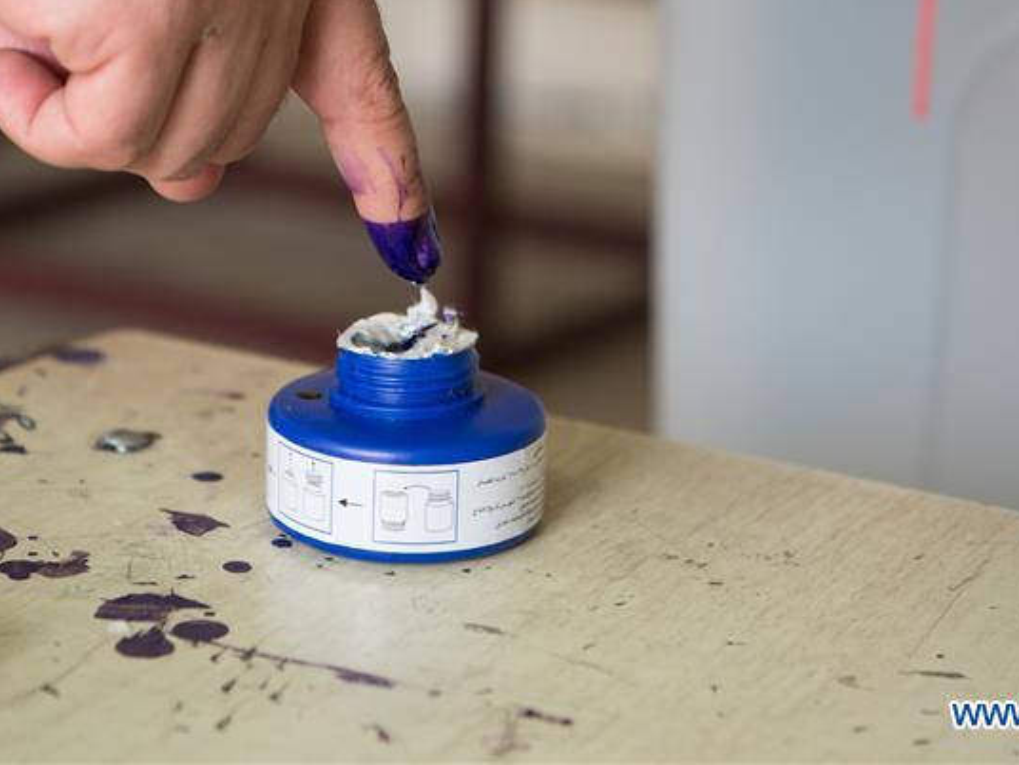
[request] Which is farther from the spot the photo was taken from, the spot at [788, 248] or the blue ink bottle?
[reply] spot at [788, 248]
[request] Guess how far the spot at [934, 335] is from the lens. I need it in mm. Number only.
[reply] 1255
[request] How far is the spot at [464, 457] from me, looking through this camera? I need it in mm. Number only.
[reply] 939
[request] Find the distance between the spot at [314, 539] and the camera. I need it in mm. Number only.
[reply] 949
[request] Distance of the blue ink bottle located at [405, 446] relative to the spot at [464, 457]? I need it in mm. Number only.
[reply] 17
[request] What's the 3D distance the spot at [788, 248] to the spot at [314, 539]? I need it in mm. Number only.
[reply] 382
